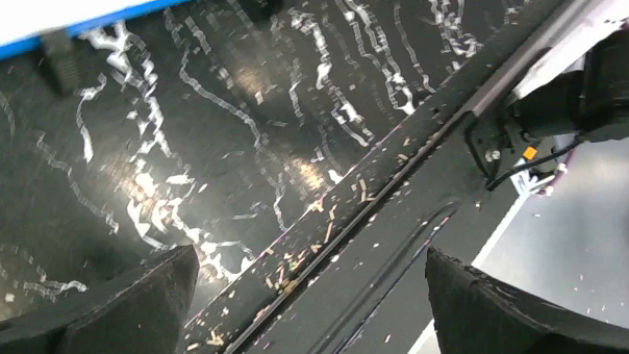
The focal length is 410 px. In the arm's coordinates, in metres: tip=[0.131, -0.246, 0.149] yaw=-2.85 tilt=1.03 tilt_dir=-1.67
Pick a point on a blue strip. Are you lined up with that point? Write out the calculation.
Blue strip: pixel (25, 45)
Where the gripper would land if it went straight down: (195, 237)
Offset right in the picture ~ -0.096 m
Offset up in the picture ~ 0.098 m
Picture right, in the arm's axes = (cos(yaw), sin(yaw)) = (cos(-2.85), sin(-2.85)) = (-0.958, -0.287)
Picture up, in the arm's axes = (-sin(yaw), cos(yaw)) = (0.287, -0.958)
Move = offset right * picture right + offset up * picture up = -0.096 * (-0.958, -0.287) + 0.098 * (0.287, -0.958) = (0.120, -0.066) m
Target = tip + move = (0.131, -0.246) + (0.120, -0.066) = (0.251, -0.312) m
Distance to move = sqrt(0.120**2 + (-0.066)**2) = 0.137 m
Lined up (within 0.02 m)? 0.137 >= 0.02, so no
